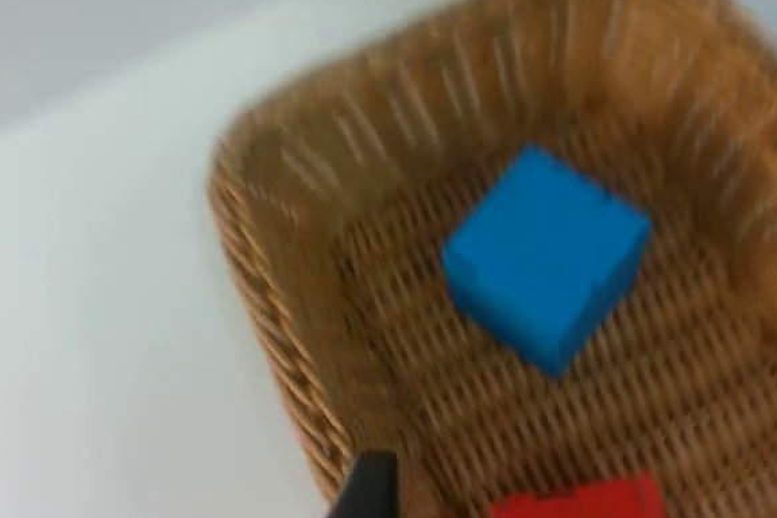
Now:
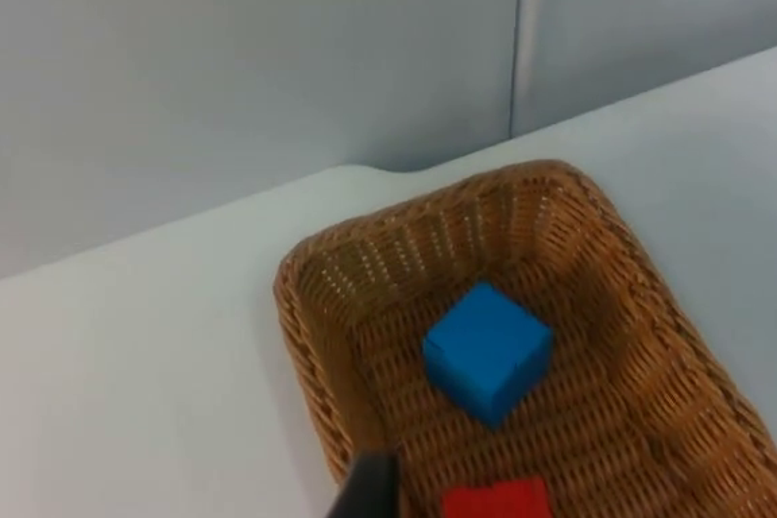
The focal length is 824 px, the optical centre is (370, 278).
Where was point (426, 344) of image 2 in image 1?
[449, 257]
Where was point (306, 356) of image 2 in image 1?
[264, 295]
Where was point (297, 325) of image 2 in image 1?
[246, 246]
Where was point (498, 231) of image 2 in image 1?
[547, 65]
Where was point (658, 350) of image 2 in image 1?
out of view
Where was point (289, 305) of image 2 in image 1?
[231, 214]
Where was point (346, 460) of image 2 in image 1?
[335, 461]
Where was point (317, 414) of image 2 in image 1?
[288, 389]
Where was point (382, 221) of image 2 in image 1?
[365, 64]
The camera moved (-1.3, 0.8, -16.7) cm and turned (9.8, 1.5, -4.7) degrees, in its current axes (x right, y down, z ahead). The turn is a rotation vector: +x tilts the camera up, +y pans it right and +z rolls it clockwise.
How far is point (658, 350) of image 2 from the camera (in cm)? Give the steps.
Match in image 1: out of view, so can't triangulate
Depth by eye ≈ 43.5 cm
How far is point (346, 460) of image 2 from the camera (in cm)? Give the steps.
Match in image 1: (335, 461)
Lens distortion: small
Without the rotation = (335, 461) rotated by (-9.8, -1.5, 4.7) degrees = (289, 612)
Shift in y = 612 - 460 = 152 px
Pixels from centre = 612 - 278 = 334 px
Depth = (focal length · move down - pixels from centre · move ahead) / shift = (824 · 0.8 - 334 · (-16.7)) / 152 = (659.2 - (-5577.8)) / 152 = 6237 / 152 = 41.0 cm
